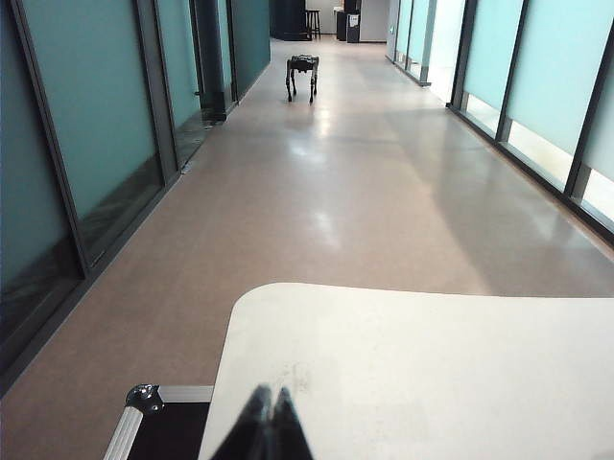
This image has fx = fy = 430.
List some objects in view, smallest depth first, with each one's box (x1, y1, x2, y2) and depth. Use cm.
black case: [104, 384, 213, 460], 51.6 cm
black stool: [286, 55, 319, 104], 418.4 cm
black trash bin: [346, 13, 360, 43], 643.2 cm
black trash bin: [336, 12, 347, 41], 648.2 cm
black stool: [306, 10, 321, 40], 653.9 cm

